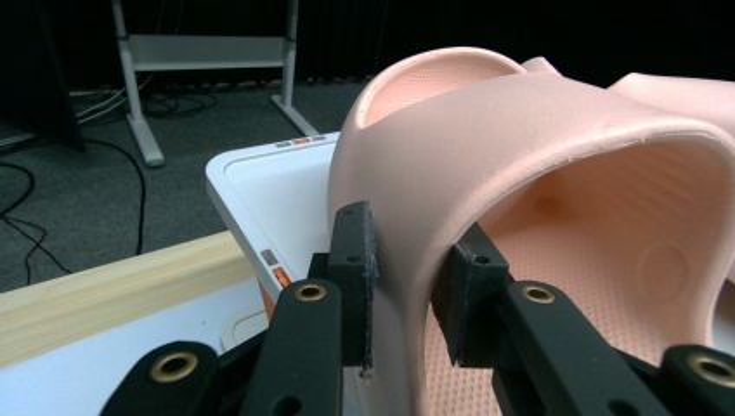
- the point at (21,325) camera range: 0.308 m
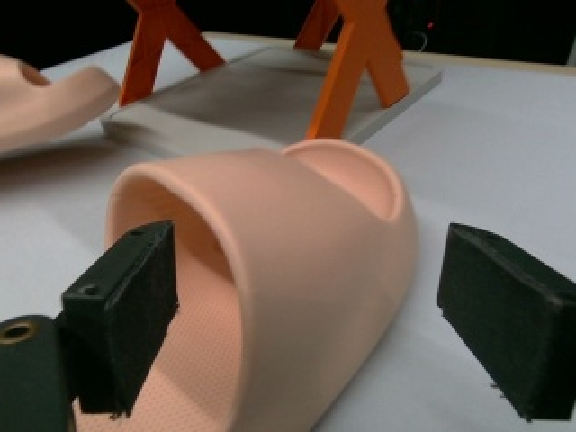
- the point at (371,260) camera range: 0.150 m
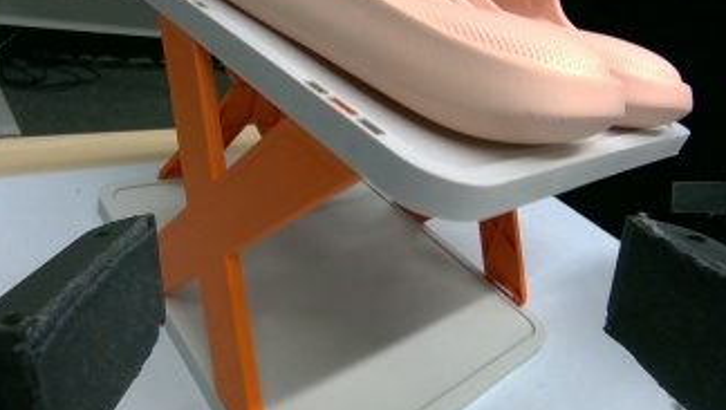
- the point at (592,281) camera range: 0.471 m
